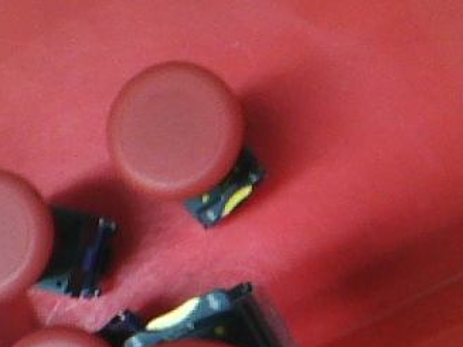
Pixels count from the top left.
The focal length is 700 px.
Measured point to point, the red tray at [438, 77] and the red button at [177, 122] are 0.116 metres apart.
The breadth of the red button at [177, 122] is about 0.037 metres.
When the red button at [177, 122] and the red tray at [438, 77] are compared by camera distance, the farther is the red tray.
